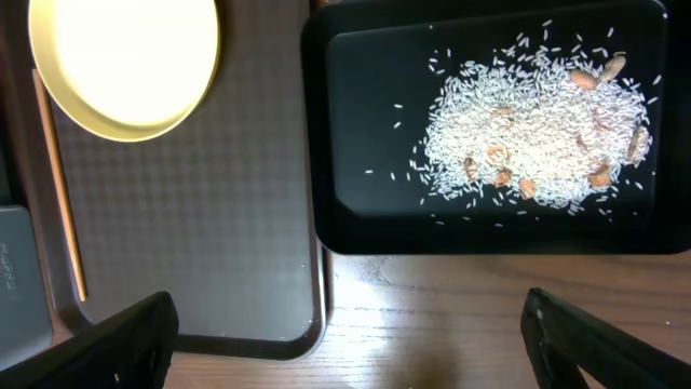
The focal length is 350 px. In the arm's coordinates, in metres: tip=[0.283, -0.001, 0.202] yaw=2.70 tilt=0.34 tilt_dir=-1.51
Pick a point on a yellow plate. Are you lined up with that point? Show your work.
Yellow plate: at (125, 52)
Spot straight below the gripper: (384, 201)
Offset right in the picture ≈ -0.237 m
Offset up in the picture ≈ 0.130 m
Picture right, in the arm's axes = (cos(yaw), sin(yaw)) = (cos(2.70), sin(2.70)) = (-0.904, 0.427)
Picture up, in the arm's axes = (-sin(yaw), cos(yaw)) = (-0.427, -0.904)
Move = offset right × picture right + offset up × picture up = -0.237 × (-0.904, 0.427) + 0.130 × (-0.427, -0.904) = (0.159, -0.219) m
Target = tip + move = (0.283, -0.001) + (0.159, -0.219) = (0.442, -0.220) m
Length of the move = √(0.159² + (-0.219)²) = 0.271 m
Lined up (within 0.02 m)? 0.271 ≥ 0.02, so no
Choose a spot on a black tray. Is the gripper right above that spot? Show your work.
Black tray: at (370, 41)
Spot straight below the gripper: (384, 201)
Offset right in the picture ≈ -0.014 m
Offset up in the picture ≈ 0.130 m
Picture right, in the arm's axes = (cos(yaw), sin(yaw)) = (cos(2.70), sin(2.70)) = (-0.904, 0.427)
Picture up, in the arm's axes = (-sin(yaw), cos(yaw)) = (-0.427, -0.904)
Move = offset right × picture right + offset up × picture up = -0.014 × (-0.904, 0.427) + 0.130 × (-0.427, -0.904) = (-0.043, -0.123) m
Target = tip + move = (0.283, -0.001) + (-0.043, -0.123) = (0.240, -0.124) m
Length of the move = √((-0.043)² + (-0.123)²) = 0.130 m
Lined up (within 0.02 m)? 0.130 ≥ 0.02, so no
